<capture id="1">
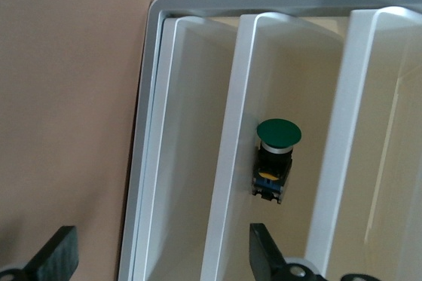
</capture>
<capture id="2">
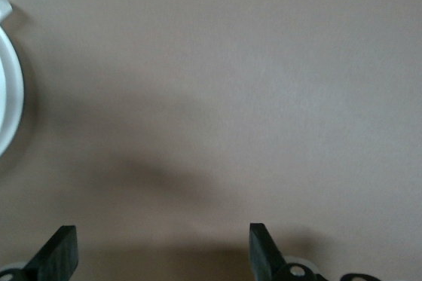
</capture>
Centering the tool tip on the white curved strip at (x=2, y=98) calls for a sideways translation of 4.7 inches to the left.
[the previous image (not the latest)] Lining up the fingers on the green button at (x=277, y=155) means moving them 3.7 inches to the right and 0.9 inches up.
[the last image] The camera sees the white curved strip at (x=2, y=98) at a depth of 8.3 inches.
